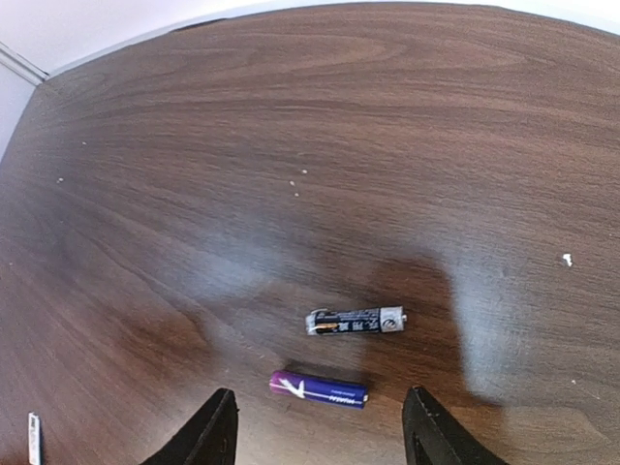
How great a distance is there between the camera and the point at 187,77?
0.232m

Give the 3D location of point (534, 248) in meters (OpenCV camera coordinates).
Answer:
(0.097, 0.008, 0.122)

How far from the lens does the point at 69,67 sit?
39.1cm

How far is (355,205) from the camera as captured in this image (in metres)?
0.156

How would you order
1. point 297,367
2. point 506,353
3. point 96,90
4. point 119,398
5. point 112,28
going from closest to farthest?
point 506,353
point 297,367
point 119,398
point 96,90
point 112,28

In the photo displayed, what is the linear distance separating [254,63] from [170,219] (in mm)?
122

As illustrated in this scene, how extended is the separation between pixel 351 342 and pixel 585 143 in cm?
15.4

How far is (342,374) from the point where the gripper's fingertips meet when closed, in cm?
4.6

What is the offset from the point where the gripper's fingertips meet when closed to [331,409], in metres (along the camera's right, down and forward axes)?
(0.006, 0.026, 0.041)

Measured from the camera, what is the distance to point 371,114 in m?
0.167

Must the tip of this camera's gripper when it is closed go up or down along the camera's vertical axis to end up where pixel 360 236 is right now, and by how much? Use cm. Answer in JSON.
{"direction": "up", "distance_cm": 5.2}

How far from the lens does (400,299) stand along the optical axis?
0.137m

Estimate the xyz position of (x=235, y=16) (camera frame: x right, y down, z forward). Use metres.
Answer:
(-0.069, -0.186, 0.239)

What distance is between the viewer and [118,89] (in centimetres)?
27.3

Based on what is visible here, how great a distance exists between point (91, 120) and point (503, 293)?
37.8cm

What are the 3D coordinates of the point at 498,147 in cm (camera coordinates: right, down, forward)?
(8.9, -4.0, 13.9)

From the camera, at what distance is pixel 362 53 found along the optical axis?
7.11 inches

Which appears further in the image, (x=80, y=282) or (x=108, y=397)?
(x=80, y=282)

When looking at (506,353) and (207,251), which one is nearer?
(506,353)

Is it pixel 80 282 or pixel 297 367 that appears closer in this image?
pixel 297 367

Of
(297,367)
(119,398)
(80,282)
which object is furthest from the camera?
(80,282)

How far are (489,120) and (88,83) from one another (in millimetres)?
427

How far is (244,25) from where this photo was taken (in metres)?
0.229

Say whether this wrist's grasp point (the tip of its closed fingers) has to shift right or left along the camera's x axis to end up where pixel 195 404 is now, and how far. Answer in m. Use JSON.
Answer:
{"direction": "left", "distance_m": 0.067}

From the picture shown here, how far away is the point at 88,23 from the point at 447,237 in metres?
0.524

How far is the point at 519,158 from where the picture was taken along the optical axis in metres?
0.134

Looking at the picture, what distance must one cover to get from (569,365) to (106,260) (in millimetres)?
284
